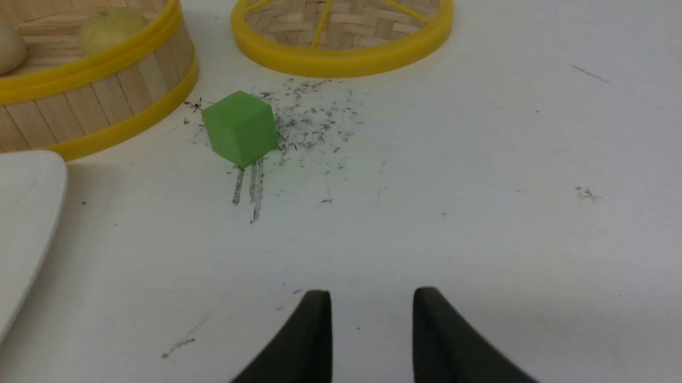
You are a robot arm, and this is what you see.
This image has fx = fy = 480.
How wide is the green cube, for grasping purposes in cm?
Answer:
5.0 cm
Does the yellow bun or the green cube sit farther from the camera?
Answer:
The yellow bun
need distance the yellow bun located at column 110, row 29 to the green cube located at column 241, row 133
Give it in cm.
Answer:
15.9 cm
